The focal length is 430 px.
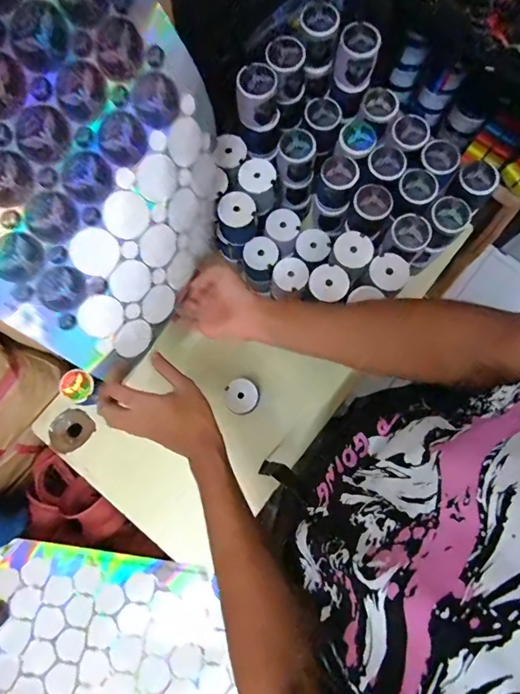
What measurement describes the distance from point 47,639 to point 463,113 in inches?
70.05

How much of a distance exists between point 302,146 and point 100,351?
0.416m

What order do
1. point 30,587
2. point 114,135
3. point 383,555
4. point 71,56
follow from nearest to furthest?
point 383,555 < point 71,56 < point 114,135 < point 30,587

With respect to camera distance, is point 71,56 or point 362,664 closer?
point 362,664

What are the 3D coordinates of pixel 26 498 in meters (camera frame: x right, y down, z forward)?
(-0.439, 0.285, 0.812)

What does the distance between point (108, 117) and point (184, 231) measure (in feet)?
0.472

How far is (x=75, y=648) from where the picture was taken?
0.662 meters

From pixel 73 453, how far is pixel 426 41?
1482 mm

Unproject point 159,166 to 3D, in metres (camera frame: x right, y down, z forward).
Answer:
(-0.107, -0.193, 0.458)

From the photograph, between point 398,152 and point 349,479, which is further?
point 398,152

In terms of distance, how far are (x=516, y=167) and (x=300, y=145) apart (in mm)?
1009

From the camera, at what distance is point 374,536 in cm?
33.1

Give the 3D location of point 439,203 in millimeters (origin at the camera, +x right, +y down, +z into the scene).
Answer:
(259, -208, 622)

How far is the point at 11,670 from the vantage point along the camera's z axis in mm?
646

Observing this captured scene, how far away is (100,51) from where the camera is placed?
379mm

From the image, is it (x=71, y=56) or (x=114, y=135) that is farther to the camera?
(x=114, y=135)

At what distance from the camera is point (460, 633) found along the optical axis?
8.53 inches

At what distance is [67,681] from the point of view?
643mm

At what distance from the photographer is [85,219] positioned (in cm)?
43.7

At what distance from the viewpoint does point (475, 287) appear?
1653 millimetres

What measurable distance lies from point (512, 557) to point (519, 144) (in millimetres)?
1595

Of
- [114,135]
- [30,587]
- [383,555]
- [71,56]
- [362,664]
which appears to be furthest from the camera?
[30,587]

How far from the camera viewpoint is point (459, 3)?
1.090 metres
